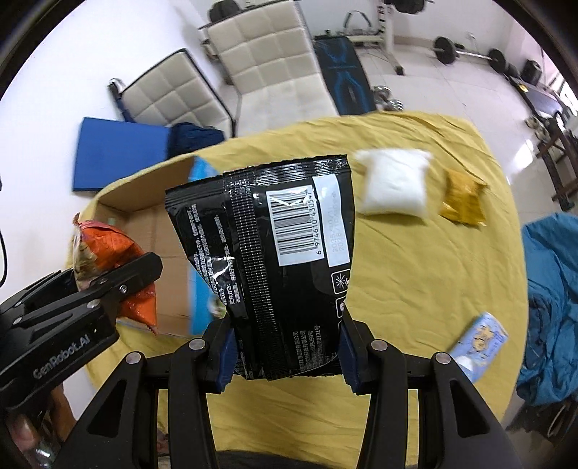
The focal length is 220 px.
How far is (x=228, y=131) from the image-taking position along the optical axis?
2.733 ft

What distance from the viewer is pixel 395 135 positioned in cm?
32.0

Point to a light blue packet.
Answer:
(478, 341)

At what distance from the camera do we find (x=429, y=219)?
0.931 ft

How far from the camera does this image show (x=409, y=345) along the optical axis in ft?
0.850

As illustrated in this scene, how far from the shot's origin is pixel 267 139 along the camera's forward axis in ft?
1.223

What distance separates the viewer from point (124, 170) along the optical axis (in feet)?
2.087

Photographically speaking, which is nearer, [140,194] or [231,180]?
[231,180]

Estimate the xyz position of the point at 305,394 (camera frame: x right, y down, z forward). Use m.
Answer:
(0.029, 0.228, 0.284)

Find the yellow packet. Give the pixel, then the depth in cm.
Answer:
(464,200), 24.4 cm

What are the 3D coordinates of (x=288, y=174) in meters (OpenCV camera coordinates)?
(0.001, -0.027, 0.082)

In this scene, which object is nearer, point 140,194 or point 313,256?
point 313,256

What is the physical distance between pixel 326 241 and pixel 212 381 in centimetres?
6.7

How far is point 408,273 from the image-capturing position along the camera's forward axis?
0.280 m

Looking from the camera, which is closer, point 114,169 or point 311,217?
point 311,217

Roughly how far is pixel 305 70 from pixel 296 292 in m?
1.035

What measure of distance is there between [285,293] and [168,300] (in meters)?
0.373

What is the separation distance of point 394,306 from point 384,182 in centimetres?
17.3

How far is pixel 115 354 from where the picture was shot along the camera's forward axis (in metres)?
0.380

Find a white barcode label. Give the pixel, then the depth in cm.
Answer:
[296, 228], 8.4 cm
